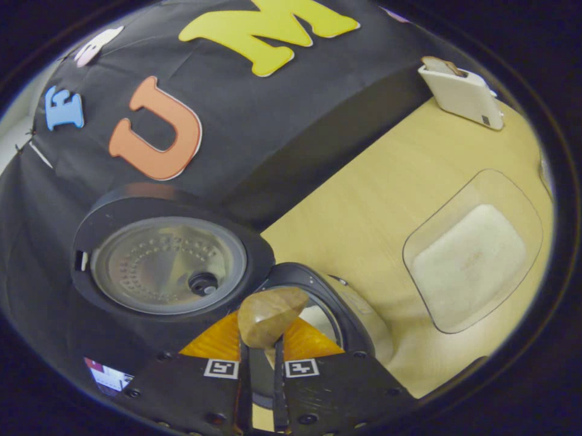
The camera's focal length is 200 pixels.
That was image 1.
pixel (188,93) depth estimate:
36cm
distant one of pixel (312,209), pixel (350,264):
Pixel (312,209)
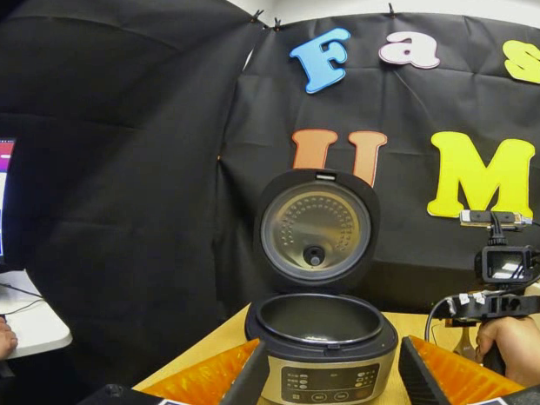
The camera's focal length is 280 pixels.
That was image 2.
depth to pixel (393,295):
69cm
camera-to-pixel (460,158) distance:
63cm
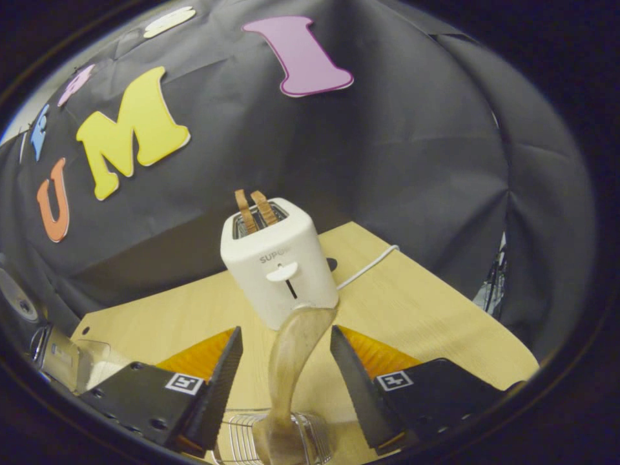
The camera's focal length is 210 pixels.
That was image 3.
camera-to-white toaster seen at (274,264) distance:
23cm
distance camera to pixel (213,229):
45cm
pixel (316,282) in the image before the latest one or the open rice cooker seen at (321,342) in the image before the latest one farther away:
Pixel (316,282) in the image before the latest one
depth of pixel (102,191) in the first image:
50cm
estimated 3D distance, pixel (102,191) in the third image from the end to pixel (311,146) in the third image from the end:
77cm
